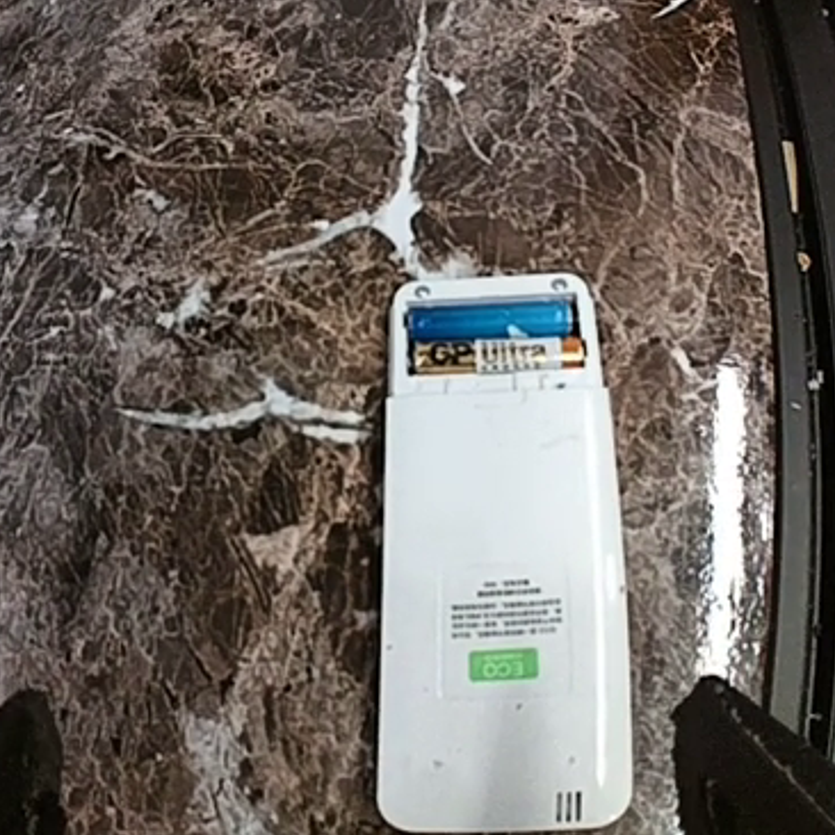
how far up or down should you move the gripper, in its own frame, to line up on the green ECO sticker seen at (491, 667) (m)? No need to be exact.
0.04 m down
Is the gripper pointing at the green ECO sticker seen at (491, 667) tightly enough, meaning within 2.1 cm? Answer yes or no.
no
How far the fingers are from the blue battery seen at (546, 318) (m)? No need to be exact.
approx. 0.12 m
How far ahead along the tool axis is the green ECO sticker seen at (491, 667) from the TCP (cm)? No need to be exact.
approx. 5 cm
